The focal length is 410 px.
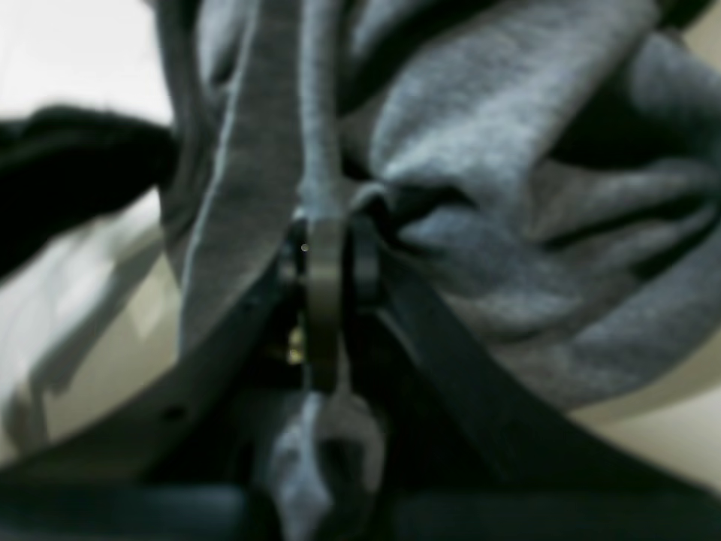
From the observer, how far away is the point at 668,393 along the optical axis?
11.6 centimetres

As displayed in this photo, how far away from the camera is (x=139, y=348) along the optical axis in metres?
0.182

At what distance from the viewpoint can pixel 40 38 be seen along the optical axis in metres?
0.239

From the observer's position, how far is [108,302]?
0.193 metres

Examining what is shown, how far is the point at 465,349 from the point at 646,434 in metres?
0.082

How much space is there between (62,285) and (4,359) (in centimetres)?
6.0

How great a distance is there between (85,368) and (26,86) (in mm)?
180

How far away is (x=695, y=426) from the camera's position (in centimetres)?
11.5

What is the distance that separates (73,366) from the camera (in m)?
0.197

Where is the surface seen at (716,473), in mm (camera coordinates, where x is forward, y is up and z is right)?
(112, -53, 93)

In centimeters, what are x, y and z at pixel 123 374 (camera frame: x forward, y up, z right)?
(18.4, -4.8, -11.0)

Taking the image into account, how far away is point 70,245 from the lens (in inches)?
8.26

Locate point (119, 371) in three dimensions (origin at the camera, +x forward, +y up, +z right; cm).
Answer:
(18.5, -4.7, -11.3)

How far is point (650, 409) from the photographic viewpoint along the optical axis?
116mm

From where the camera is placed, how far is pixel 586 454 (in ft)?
0.173
